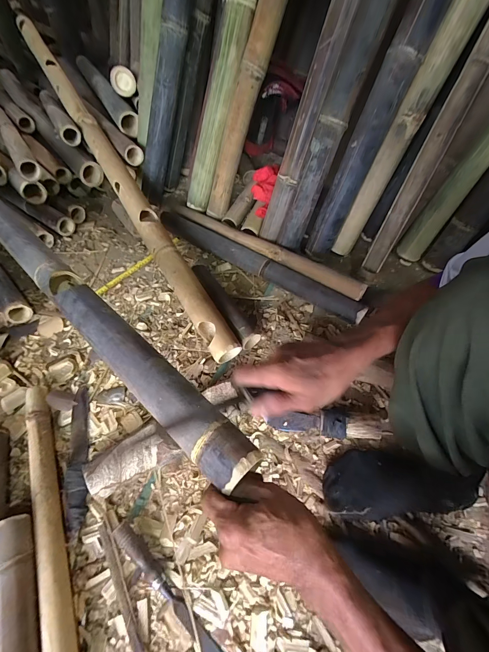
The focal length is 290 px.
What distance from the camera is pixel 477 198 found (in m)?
0.656

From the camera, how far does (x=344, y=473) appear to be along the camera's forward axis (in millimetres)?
509

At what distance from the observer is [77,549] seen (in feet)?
1.555

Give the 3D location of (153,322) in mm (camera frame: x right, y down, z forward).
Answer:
(-226, -8, 721)

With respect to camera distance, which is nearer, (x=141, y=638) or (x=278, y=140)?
(x=141, y=638)

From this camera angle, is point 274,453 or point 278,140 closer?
point 274,453

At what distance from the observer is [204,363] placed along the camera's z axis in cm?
65.1

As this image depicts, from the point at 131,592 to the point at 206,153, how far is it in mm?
965

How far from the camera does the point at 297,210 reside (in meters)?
0.721

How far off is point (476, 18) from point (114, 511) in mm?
1078

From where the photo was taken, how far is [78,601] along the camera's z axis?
17.05 inches

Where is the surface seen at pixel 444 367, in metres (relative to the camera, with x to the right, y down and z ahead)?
(0.173, 0.036, 0.249)

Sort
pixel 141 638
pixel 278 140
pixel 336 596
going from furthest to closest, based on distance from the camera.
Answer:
pixel 278 140, pixel 141 638, pixel 336 596

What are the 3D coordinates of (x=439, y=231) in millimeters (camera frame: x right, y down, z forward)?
(508, -247, 751)

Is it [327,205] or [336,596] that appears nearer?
[336,596]

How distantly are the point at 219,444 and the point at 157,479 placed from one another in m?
0.301

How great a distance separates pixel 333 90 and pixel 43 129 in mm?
989

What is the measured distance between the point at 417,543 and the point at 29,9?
2.942 meters

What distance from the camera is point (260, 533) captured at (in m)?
0.260

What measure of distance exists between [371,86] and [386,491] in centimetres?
76.6

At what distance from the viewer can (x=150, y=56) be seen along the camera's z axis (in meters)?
0.749

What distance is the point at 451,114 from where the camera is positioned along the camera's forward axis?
22.50 inches

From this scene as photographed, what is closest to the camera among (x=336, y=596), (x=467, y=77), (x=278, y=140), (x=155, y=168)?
(x=336, y=596)
